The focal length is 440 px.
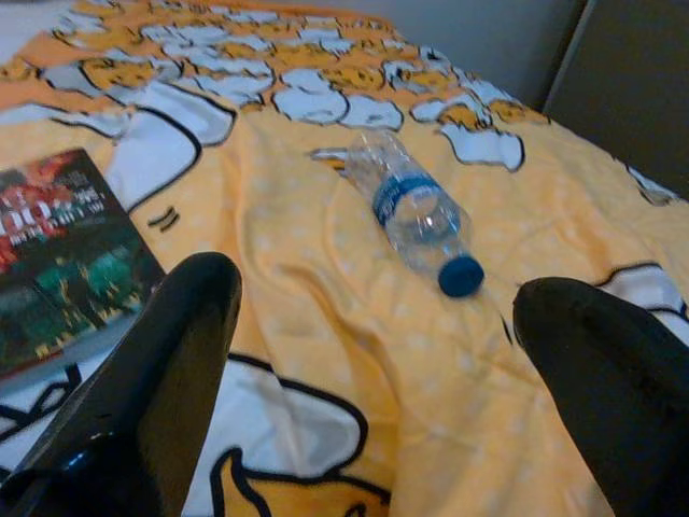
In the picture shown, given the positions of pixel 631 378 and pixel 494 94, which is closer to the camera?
pixel 631 378

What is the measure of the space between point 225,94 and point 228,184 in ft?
1.090

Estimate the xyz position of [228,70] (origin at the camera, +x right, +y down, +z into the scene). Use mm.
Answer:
(-190, -301, 707)

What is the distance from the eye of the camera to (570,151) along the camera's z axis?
0.569 metres

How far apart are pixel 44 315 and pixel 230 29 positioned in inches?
32.91

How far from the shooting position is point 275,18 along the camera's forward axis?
1.026 meters

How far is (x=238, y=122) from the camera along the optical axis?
38.1cm

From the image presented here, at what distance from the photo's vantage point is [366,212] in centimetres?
35.6

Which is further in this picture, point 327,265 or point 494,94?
point 494,94

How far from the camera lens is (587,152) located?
1.910ft

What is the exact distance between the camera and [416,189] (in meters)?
0.335

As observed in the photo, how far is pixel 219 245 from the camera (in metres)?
0.305

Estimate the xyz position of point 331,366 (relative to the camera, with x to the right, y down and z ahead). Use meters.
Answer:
(-0.008, 0.067, 0.259)

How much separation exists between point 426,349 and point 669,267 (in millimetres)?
265

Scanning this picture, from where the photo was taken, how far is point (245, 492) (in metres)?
0.225

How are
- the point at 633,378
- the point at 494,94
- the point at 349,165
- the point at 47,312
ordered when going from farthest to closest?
1. the point at 494,94
2. the point at 349,165
3. the point at 47,312
4. the point at 633,378

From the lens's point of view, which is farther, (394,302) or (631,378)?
(394,302)

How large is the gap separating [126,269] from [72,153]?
0.509ft

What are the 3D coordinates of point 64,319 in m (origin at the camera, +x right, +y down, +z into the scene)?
(-0.163, 0.037, 0.251)

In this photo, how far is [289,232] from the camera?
31.3 centimetres

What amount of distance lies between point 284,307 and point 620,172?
0.489 m

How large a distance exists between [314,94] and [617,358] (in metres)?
0.644

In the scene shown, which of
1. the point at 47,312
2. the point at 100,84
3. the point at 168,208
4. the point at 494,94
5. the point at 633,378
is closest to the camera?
the point at 633,378
